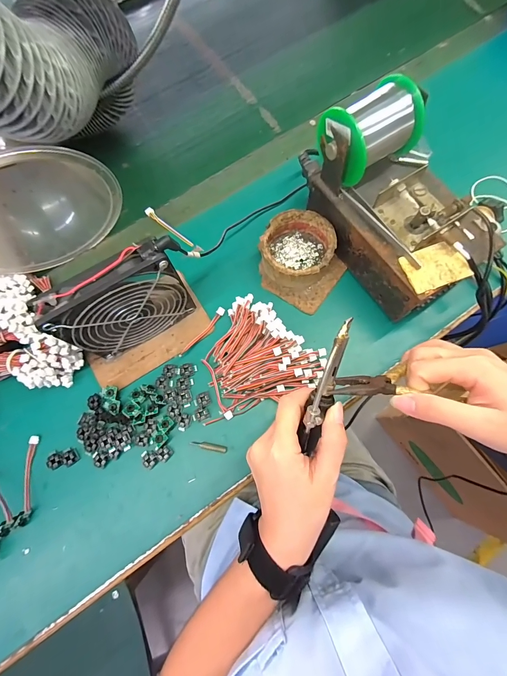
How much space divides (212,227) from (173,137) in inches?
7.01

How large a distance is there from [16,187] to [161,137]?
21.4 centimetres

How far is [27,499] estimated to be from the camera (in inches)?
12.30

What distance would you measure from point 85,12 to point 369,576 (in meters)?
0.580

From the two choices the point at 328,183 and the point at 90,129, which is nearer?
the point at 328,183

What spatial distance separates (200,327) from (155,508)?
19.7cm

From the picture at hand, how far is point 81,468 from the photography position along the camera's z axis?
31.9 cm

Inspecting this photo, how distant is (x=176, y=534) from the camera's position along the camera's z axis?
30.7cm

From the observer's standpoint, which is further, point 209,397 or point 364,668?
point 209,397

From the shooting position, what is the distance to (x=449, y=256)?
297mm

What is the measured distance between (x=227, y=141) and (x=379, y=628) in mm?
563

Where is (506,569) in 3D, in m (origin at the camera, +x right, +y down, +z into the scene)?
(0.749, 0.683, 0.898)

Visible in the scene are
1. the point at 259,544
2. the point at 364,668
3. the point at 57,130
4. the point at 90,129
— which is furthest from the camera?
the point at 90,129

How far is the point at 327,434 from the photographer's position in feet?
0.751

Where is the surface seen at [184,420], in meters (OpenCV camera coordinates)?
(-0.075, 0.089, 0.328)

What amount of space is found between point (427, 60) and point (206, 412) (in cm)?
61.4

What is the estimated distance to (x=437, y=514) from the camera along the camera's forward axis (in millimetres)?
1011

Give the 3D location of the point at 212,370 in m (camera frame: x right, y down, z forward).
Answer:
(-0.046, 0.037, 0.340)

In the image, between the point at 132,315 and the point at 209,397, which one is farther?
the point at 209,397

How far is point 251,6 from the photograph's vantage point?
0.539 metres

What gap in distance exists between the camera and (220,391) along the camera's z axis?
33.5 centimetres

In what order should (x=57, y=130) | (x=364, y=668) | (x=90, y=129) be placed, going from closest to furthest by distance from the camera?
1. (x=364, y=668)
2. (x=57, y=130)
3. (x=90, y=129)

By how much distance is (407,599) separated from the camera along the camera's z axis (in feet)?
0.719
